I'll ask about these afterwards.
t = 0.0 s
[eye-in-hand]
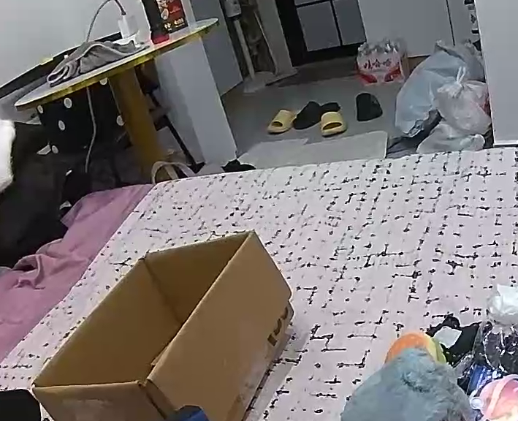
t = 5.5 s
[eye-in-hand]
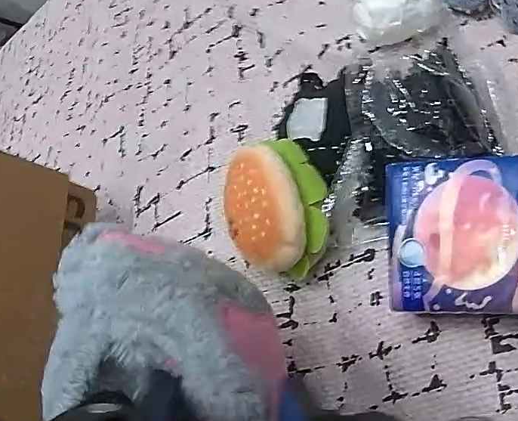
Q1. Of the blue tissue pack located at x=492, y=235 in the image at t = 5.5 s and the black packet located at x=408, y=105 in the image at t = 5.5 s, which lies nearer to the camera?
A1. The blue tissue pack.

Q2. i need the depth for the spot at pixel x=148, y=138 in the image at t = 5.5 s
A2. 36.6 cm.

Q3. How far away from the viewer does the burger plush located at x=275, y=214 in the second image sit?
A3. 22.2 cm.

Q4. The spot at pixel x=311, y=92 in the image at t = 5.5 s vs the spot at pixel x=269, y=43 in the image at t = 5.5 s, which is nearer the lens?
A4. The spot at pixel x=311, y=92 in the image at t = 5.5 s.

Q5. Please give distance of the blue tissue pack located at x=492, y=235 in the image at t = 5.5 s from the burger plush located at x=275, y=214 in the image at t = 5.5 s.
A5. 8.7 cm.

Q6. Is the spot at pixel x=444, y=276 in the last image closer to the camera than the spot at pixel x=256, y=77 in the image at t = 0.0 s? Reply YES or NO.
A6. YES.

